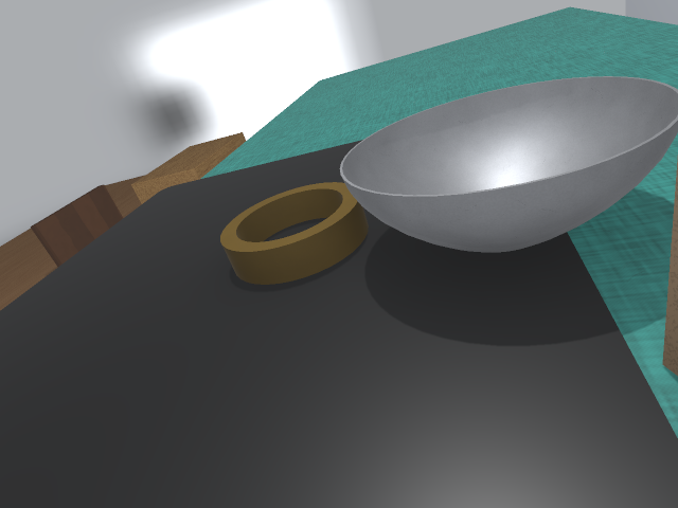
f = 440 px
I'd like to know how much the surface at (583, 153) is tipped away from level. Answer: 44 degrees
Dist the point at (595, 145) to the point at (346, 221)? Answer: 146 millimeters
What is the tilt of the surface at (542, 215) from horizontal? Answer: 60 degrees
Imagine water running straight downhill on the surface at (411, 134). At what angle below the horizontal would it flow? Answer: 68 degrees
